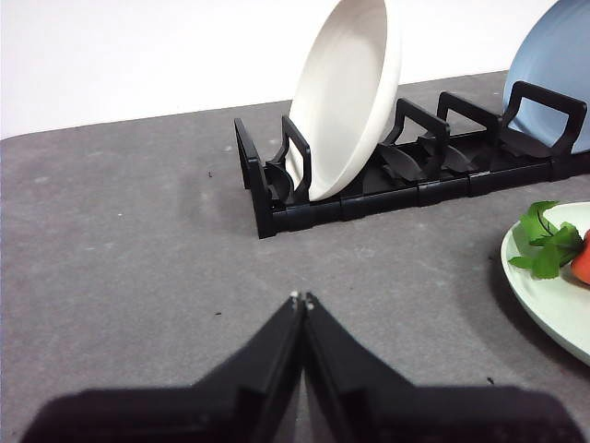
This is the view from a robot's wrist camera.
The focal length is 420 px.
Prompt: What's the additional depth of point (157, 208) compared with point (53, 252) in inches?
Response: 2.3 inches.

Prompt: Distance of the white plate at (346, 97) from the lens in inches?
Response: 16.1 inches.

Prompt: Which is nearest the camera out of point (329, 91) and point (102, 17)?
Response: Point (329, 91).

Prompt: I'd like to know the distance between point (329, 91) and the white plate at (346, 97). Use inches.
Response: 1.4 inches.

